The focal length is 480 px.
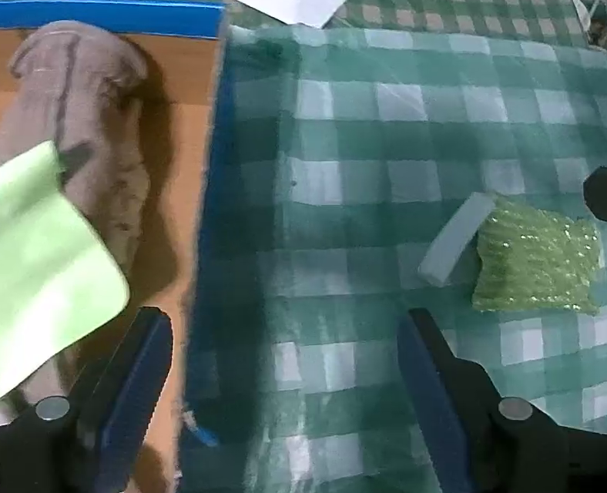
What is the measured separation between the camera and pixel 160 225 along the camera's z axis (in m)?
0.288

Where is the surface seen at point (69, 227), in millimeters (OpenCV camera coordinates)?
(-111, -7, 204)

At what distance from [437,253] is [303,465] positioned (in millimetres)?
158

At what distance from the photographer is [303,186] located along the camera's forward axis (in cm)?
30.1

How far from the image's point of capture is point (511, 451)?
73 millimetres

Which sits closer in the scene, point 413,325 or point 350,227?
point 413,325

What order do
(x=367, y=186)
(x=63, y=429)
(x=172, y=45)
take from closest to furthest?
(x=63, y=429) < (x=172, y=45) < (x=367, y=186)

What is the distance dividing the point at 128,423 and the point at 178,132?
0.245m

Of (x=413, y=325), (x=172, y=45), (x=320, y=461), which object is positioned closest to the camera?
(x=413, y=325)

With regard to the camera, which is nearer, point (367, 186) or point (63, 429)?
point (63, 429)

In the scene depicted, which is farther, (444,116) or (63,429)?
(444,116)

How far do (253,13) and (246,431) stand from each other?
630 mm

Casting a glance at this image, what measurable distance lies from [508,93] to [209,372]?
0.298 meters

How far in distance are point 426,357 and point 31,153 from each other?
0.178 m

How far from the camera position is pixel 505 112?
0.330 metres

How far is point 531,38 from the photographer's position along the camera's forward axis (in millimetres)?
734

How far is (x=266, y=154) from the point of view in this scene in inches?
11.96

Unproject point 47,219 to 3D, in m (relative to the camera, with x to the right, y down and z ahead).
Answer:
(-0.119, -0.010, 0.197)

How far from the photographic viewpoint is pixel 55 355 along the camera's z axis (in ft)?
0.651

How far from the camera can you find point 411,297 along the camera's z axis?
299 mm

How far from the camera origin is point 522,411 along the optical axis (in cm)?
7.9

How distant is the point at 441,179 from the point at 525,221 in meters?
0.069

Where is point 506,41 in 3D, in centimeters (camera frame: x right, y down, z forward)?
(17.2, -16.5, 34.1)
